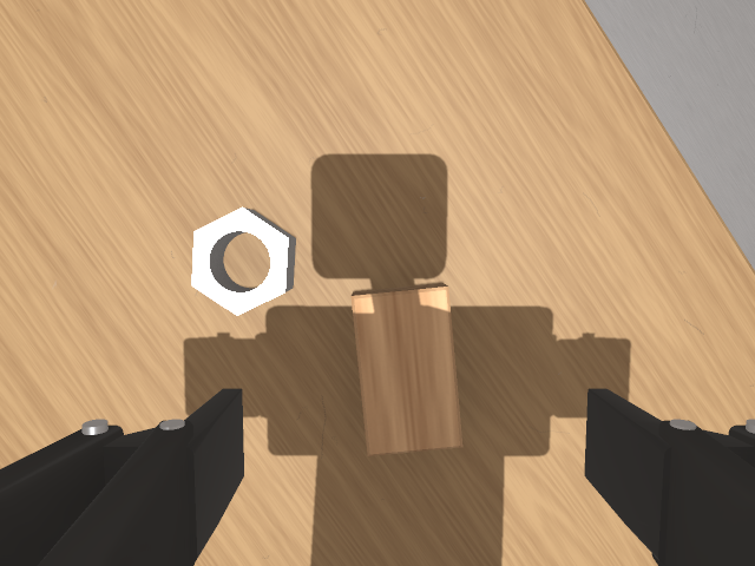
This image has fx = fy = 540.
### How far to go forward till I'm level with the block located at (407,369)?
4.5 cm

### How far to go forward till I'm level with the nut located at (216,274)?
5.1 cm

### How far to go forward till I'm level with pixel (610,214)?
6.4 cm

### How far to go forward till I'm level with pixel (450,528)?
6.1 cm

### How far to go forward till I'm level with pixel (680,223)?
6.4 cm

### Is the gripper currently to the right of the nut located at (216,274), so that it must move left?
yes

